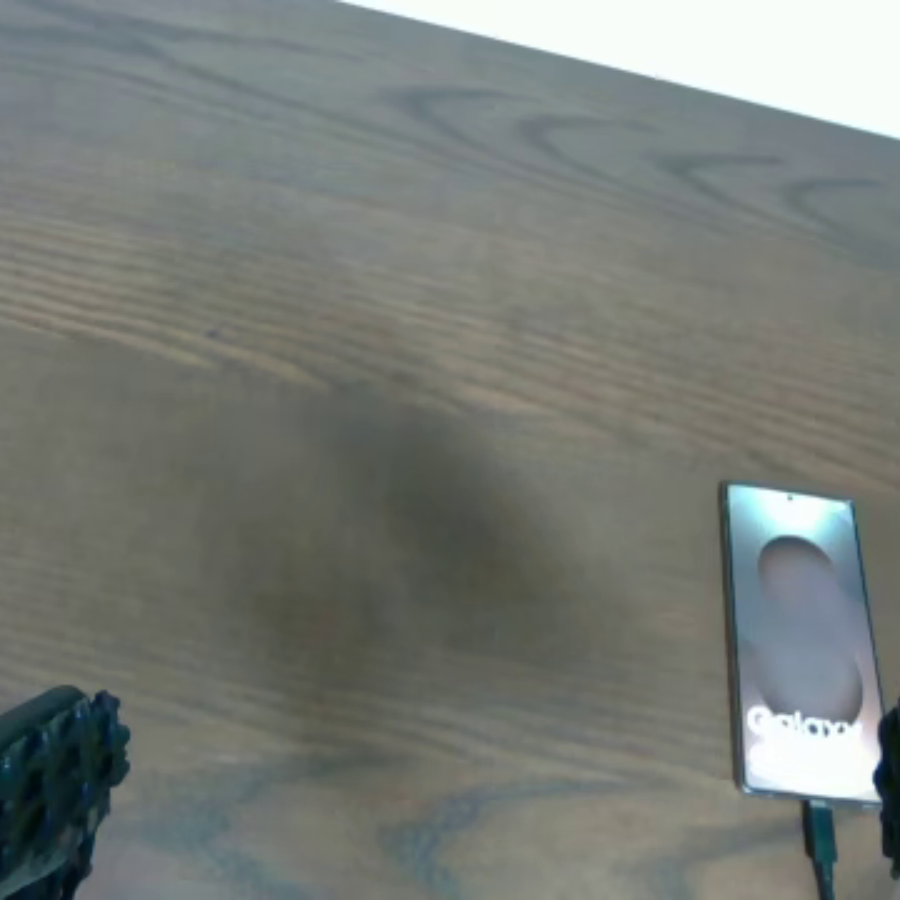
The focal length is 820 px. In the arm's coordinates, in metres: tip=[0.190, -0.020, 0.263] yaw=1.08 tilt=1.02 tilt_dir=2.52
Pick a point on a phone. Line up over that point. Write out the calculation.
Phone: pixel (803, 661)
Where the gripper would land: (354, 884)
Gap right in the image: about 0.211 m
Gap up in the image: about 0.101 m
Image right, in the arm's axes = (cos(yaw), sin(yaw)) = (cos(1.08), sin(1.08)) = (0.471, 0.882)
Image up, in the arm's axes = (-sin(yaw), cos(yaw)) = (-0.882, 0.471)
Move = gap right * image right + gap up * image up = 0.211 * (0.471, 0.882) + 0.101 * (-0.882, 0.471) = (0.010, 0.234) m
New position = tip + move = (0.190, -0.020) + (0.010, 0.234) = (0.200, 0.214) m
Distance to move = sqrt(0.010^2 + 0.234^2) = 0.234 m
Lined up to begin with (within 0.02 m)? 0.234 >= 0.02, so no
